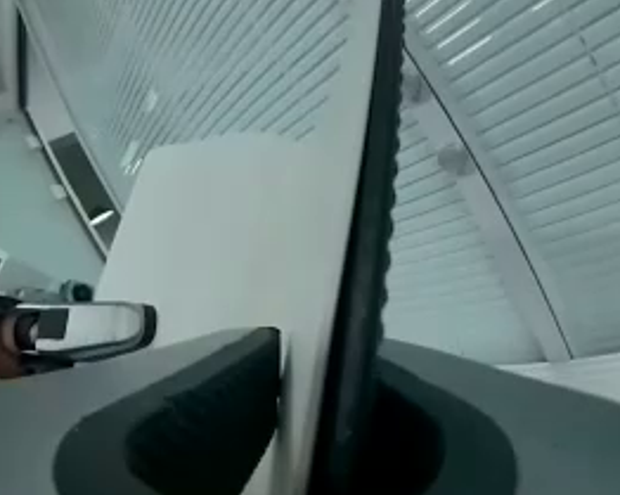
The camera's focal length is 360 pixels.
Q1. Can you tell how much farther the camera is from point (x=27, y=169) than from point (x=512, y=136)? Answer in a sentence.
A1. I'd say 1.402m.

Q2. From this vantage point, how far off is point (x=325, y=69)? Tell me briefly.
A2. 0.452m.

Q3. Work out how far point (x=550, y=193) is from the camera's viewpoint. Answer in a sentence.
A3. Its depth is about 0.381m.

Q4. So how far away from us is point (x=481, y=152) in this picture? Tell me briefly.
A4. About 0.400m.

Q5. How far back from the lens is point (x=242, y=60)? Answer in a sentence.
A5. The depth is 0.526m.

